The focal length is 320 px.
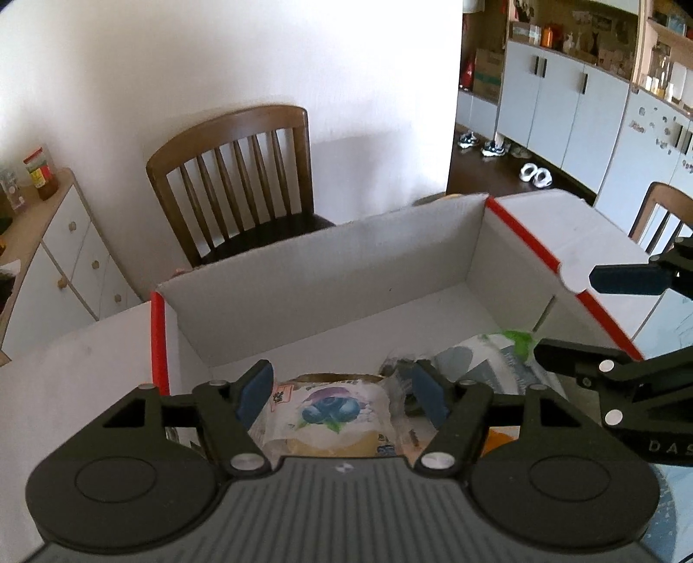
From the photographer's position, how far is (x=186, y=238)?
0.810 metres

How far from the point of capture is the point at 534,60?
4.961 feet

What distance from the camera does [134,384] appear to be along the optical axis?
0.857 feet

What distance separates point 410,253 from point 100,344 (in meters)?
0.348

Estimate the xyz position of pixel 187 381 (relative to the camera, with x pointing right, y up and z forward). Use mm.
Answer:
(-103, -61, 192)

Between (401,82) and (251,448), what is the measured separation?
1113mm

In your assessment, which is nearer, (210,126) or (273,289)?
(273,289)

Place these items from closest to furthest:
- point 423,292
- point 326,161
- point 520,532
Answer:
1. point 520,532
2. point 423,292
3. point 326,161

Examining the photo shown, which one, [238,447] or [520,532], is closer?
[520,532]

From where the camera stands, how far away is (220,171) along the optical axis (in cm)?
81.2

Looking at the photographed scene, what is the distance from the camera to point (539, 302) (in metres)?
0.228

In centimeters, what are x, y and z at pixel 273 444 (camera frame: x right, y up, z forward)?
(-3.9, -8.8, 16.5)

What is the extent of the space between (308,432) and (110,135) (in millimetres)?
907

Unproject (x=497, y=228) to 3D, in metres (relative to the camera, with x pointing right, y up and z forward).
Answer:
(0.133, 0.052, 0.253)

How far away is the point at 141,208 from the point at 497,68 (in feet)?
8.274

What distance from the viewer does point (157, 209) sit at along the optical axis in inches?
33.32

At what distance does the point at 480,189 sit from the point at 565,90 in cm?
96.6

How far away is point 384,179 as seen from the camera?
1.153 metres

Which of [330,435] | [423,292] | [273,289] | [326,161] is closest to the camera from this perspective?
[330,435]

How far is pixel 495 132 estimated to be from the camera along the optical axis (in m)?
2.193

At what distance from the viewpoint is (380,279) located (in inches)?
10.84

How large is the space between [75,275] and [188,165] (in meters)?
0.406

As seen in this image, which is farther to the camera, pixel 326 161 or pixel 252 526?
pixel 326 161
